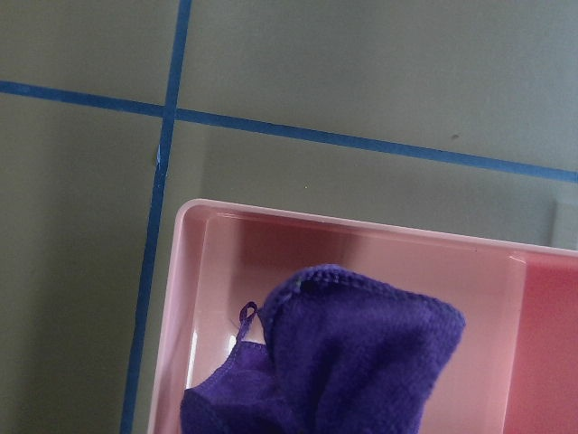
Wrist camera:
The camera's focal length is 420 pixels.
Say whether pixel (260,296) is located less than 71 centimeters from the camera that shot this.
Yes.
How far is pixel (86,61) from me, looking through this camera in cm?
35.8 centimeters.
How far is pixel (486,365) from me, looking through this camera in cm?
39.2 centimeters.
